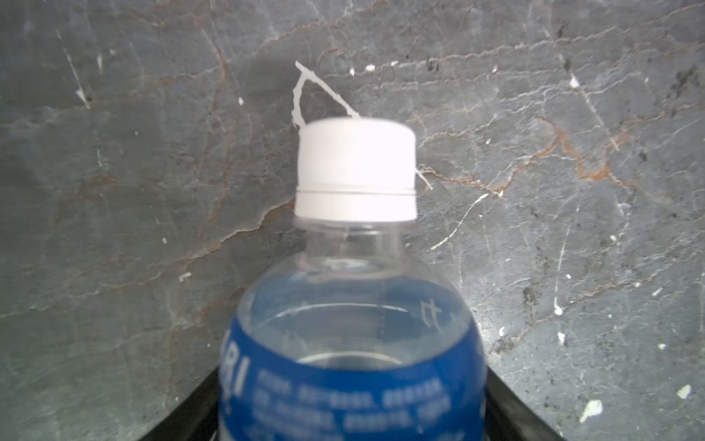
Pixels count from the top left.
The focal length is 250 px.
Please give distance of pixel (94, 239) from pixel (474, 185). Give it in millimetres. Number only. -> 148
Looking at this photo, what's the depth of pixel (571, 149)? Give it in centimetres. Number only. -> 11
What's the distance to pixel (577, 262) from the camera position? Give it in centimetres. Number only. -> 11
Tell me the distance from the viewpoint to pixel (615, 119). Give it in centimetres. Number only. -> 11
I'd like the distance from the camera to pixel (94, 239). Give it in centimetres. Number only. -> 9
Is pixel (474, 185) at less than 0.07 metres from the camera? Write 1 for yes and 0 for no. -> 0
